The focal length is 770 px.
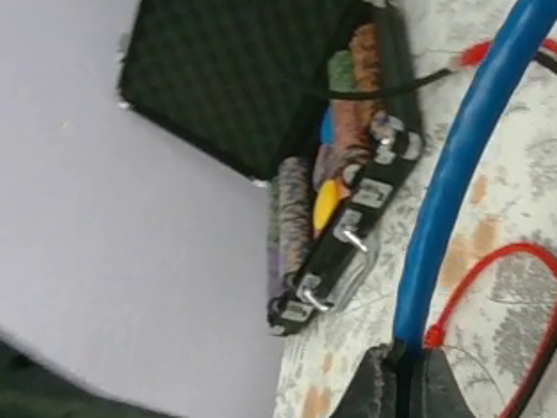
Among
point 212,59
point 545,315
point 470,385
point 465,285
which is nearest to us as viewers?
point 545,315

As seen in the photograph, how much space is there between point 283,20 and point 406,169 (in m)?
0.263

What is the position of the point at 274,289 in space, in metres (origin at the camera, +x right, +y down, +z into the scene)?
(-0.001, 0.083, 0.800)

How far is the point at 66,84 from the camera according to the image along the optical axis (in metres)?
0.943

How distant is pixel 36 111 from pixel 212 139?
0.194 metres

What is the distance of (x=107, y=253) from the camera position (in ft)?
3.013

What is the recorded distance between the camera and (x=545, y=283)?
41.5cm

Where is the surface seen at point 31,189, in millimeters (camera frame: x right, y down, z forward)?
(-267, -19, 909)

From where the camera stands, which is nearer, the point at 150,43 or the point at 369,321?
the point at 369,321

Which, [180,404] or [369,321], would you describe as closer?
[369,321]

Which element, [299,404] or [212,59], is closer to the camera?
[299,404]

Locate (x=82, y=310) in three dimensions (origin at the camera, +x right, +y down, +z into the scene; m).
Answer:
(-0.214, 0.115, 0.900)

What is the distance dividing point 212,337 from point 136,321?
0.293ft

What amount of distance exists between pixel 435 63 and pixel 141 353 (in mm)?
485

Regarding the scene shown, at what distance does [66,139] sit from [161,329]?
241mm

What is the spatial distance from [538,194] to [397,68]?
9.99 inches

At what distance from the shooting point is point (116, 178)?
3.080ft

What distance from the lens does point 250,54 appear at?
853 millimetres

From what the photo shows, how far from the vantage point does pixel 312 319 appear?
79.3 centimetres

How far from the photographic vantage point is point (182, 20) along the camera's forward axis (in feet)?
2.811

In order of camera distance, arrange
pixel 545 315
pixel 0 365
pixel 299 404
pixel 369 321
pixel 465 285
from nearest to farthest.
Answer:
1. pixel 0 365
2. pixel 545 315
3. pixel 465 285
4. pixel 369 321
5. pixel 299 404

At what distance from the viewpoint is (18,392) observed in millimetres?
237

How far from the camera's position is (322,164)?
79.2 centimetres
